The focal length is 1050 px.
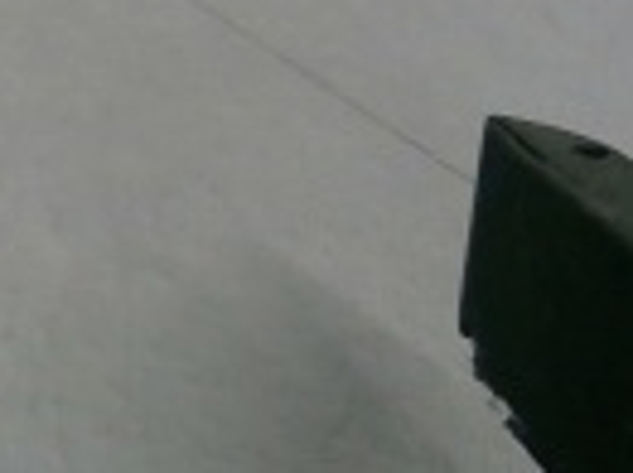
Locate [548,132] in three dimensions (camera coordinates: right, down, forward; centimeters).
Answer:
(1.9, -0.9, 9.6)

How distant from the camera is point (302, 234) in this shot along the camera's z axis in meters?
0.139

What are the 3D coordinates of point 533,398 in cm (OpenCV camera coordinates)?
(1.7, 1.3, 9.4)

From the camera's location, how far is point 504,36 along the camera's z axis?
0.517 feet

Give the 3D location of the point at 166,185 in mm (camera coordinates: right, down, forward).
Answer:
(-20, -7, 137)

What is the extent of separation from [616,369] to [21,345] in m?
0.071

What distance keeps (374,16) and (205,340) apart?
0.182 ft

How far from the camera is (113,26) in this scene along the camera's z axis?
0.479 ft

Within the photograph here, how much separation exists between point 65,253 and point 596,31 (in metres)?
0.084

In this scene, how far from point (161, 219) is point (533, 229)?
5.7 cm

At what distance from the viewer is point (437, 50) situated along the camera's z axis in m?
0.154

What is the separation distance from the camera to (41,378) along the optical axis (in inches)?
4.88

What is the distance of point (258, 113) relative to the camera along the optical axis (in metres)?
0.145

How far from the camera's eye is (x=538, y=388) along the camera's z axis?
9.4 cm

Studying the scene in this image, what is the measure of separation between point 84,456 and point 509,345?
5.2 centimetres

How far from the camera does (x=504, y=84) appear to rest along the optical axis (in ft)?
0.506

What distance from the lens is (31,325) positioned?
0.126m

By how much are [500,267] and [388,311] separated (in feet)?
0.133
